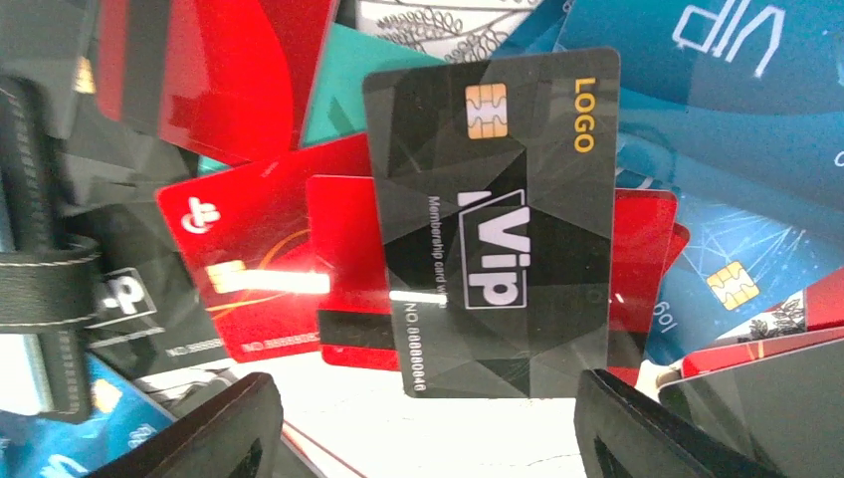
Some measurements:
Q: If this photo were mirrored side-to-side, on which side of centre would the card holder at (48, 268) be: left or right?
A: Right.
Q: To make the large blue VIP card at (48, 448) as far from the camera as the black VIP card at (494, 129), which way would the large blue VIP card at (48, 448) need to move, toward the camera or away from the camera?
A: Toward the camera.
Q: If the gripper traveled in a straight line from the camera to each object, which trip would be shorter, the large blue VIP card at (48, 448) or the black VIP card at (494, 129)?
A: The black VIP card.
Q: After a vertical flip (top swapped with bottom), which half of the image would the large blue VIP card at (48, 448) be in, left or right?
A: Left.
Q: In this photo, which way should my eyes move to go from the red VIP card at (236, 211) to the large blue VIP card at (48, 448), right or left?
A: Left.
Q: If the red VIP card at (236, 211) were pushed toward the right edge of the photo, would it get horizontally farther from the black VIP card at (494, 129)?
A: No.
